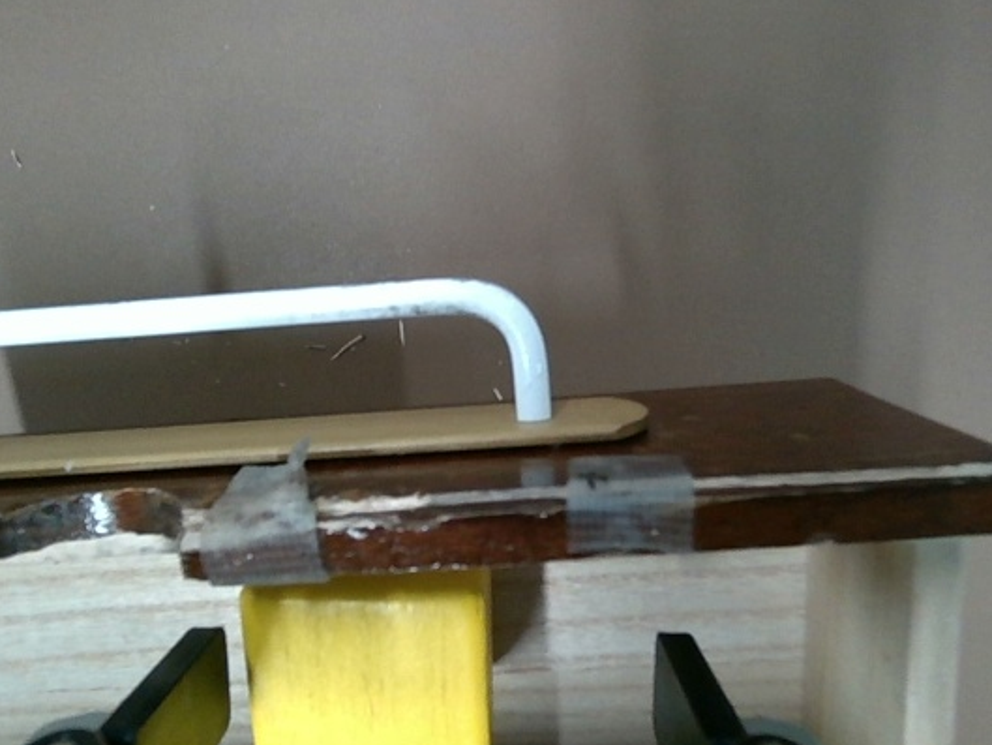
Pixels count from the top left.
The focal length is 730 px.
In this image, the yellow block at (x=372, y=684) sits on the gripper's left.
